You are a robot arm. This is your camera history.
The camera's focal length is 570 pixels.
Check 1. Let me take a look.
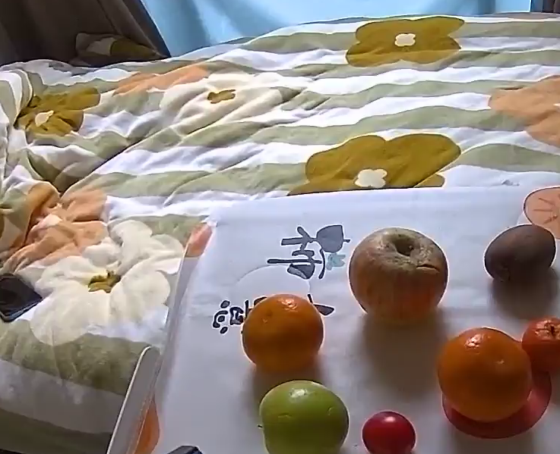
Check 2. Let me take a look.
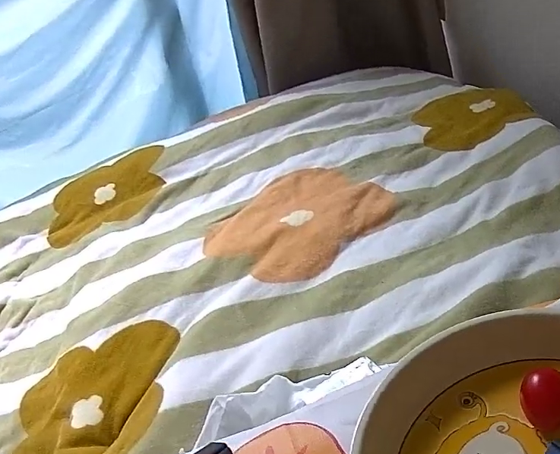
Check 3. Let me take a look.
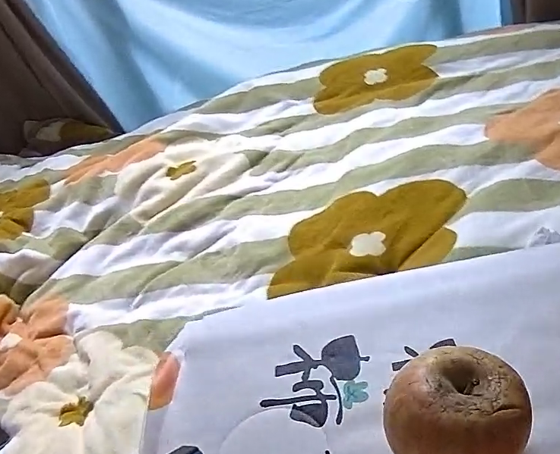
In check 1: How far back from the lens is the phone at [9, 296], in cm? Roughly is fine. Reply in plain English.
Roughly 91 cm.

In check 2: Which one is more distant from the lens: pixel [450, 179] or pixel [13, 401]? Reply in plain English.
Pixel [450, 179] is further away.

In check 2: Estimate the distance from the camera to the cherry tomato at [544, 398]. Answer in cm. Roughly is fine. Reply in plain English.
Roughly 27 cm from the viewpoint.

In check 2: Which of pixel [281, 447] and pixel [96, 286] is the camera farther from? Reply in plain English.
Pixel [96, 286] is farther.

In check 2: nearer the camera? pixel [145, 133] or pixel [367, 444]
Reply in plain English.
Pretty sure it's pixel [367, 444].

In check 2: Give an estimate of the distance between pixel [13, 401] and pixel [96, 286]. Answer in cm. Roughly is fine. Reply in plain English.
Roughly 23 cm in a straight line.

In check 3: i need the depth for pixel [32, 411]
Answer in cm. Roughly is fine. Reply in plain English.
Maybe 73 cm.

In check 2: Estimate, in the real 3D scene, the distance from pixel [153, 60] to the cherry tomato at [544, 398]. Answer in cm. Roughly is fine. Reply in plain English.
Around 143 cm.

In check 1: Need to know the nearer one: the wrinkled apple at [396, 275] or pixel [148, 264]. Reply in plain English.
The wrinkled apple at [396, 275] is nearer the lens.

